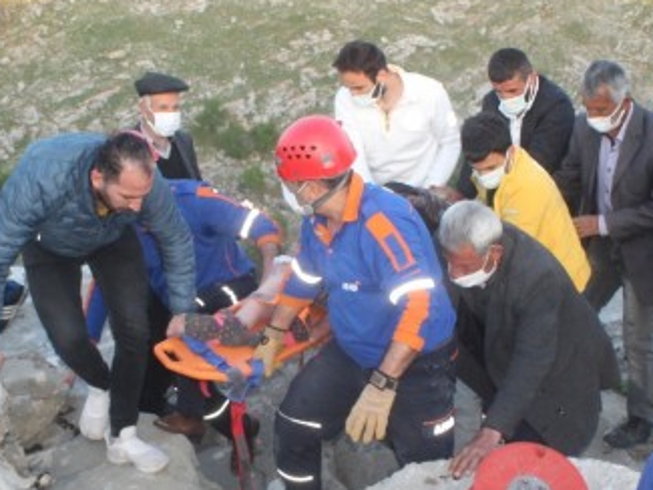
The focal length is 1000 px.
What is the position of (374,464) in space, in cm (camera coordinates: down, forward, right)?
(145, 653, 32)

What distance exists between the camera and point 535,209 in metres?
5.59

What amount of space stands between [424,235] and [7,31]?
2129 cm

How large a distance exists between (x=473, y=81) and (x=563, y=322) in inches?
678

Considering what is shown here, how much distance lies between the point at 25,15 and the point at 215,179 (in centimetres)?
782

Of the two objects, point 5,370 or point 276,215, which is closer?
point 5,370

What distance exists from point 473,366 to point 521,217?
2.85ft

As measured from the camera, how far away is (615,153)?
20.1ft

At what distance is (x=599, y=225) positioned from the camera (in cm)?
619

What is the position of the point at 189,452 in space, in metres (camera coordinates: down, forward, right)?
(1.17, 5.54, -0.77)

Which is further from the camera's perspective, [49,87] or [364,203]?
[49,87]

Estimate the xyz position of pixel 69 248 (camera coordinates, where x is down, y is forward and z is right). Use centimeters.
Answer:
(2, 506, -132)

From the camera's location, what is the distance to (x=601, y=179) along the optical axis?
627 centimetres

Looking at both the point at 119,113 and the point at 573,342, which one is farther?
the point at 119,113

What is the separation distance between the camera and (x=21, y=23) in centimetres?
2396

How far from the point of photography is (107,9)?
24.4 meters

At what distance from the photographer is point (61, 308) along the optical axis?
5231 millimetres

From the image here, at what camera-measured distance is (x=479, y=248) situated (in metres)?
4.53

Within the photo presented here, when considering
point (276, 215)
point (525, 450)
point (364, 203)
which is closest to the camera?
point (525, 450)

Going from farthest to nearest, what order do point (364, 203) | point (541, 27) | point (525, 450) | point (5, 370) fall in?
point (541, 27), point (5, 370), point (364, 203), point (525, 450)

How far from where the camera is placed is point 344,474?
6.63 m

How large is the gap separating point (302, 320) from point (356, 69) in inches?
68.6

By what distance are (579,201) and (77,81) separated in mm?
17215
